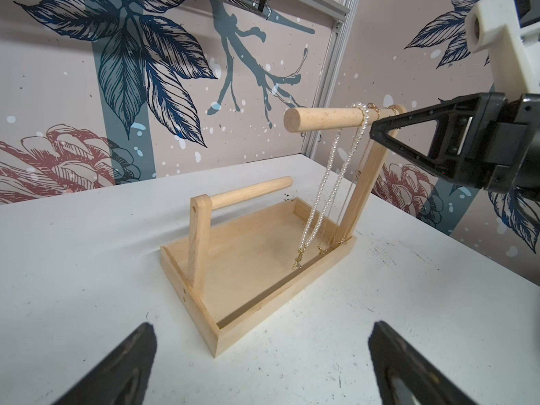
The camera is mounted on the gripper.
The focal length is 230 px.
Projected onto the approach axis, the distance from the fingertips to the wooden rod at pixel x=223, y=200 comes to sixteen centimetres.
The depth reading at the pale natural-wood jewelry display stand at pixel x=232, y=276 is thirty-five centimetres.
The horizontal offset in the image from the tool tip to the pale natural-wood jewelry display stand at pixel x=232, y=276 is four centimetres left.
